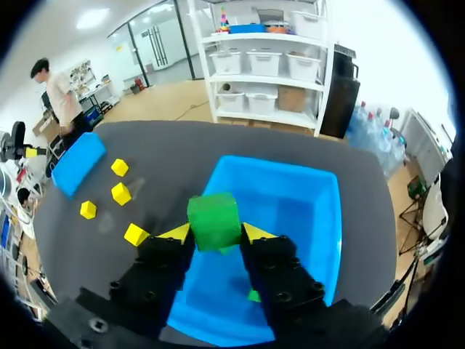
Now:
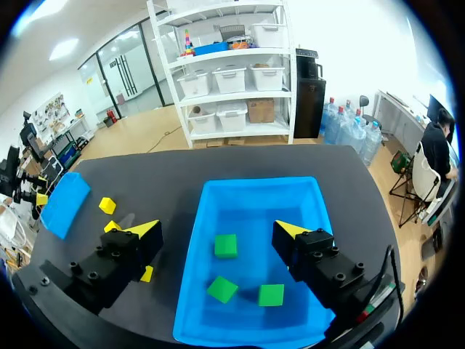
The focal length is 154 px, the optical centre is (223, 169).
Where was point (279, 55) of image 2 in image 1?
[316, 47]
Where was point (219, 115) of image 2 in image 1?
[248, 96]
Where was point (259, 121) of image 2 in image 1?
[287, 109]
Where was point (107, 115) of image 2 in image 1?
[134, 83]
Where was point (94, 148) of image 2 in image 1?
[117, 113]
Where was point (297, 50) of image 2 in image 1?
[335, 46]
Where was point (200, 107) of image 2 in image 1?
[230, 85]
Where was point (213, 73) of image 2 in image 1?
[248, 53]
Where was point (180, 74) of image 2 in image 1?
[213, 50]
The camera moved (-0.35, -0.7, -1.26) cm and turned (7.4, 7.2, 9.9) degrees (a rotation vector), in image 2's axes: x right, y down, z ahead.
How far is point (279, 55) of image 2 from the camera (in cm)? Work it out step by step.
Match in image 1: (316, 47)
Lens distortion: too large to triangulate
Estimated depth ≈ 125.6 cm
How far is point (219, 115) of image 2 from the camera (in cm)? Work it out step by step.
Match in image 1: (248, 96)
Lens distortion: too large to triangulate
Estimated depth ≈ 142.4 cm
